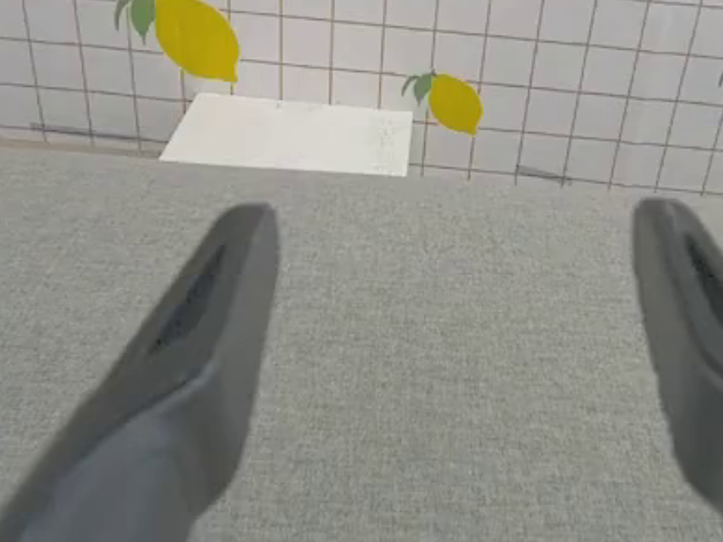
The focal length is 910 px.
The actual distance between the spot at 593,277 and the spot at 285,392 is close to 129 mm.
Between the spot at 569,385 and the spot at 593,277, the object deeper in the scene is the spot at 593,277.
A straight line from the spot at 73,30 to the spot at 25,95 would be 100 mm long.
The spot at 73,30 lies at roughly 905 mm from the camera.
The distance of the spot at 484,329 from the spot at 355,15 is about 613 mm.
